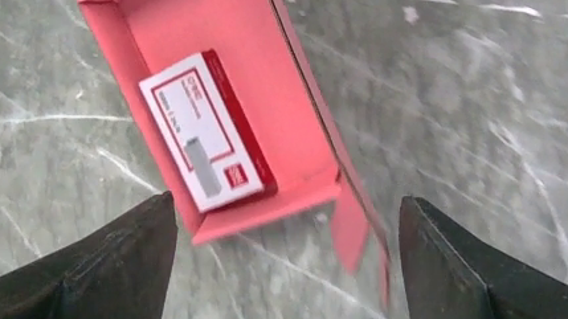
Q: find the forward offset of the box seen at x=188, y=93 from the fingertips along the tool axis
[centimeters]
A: 10.2 cm
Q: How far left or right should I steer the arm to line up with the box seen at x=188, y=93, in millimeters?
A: left by 50 mm
